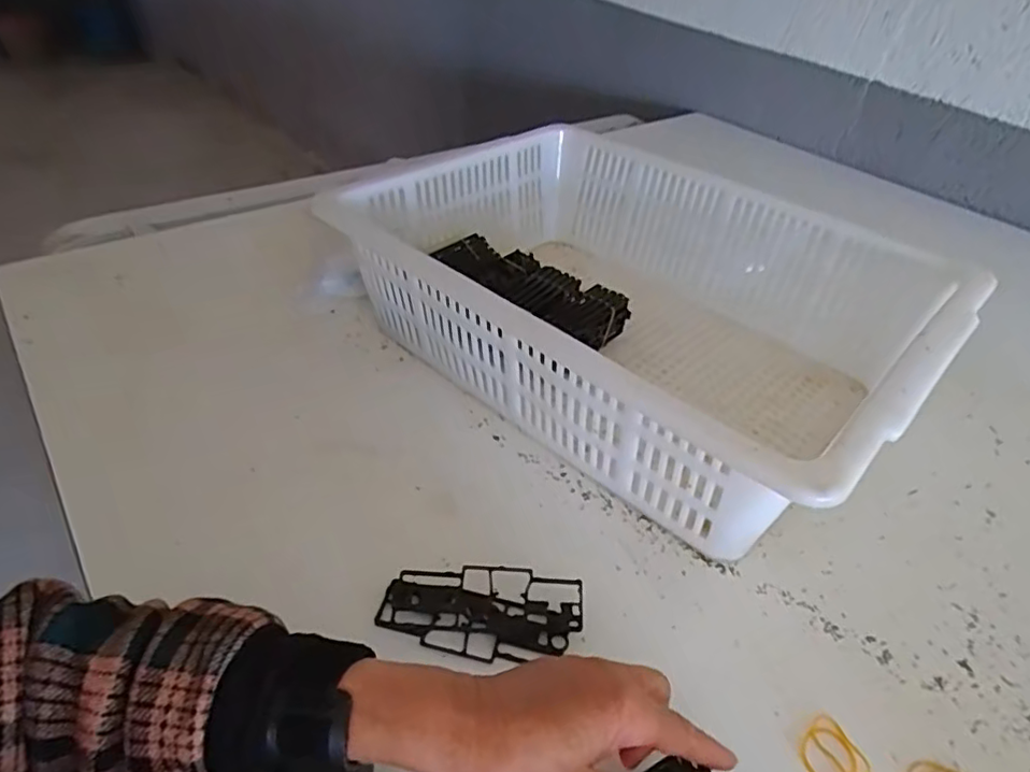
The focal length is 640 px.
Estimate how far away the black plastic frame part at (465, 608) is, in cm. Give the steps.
Edges: (375, 615), (583, 614)
Real size ≈ 13.4 cm
Apparent size = √((583 − 375)² + (615 − 614)²) = 208 px
Distance = focal length × real size / apparent size = 640 × 13.4 / 208 = 41.2 cm
